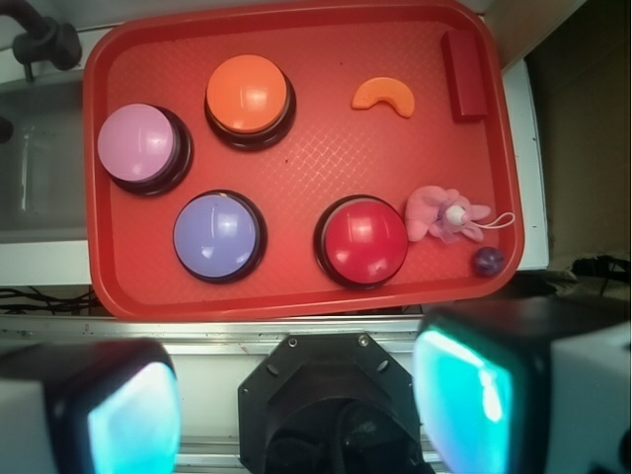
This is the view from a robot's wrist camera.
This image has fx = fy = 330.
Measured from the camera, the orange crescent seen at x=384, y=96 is 31.7 cm away.
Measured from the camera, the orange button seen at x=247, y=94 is 29.2 cm away.
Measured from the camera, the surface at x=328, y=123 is 32.4 cm away.
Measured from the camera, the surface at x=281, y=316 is 30.5 cm away.
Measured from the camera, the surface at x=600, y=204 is 27.1 cm away.
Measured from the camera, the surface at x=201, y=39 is 33.2 cm away.
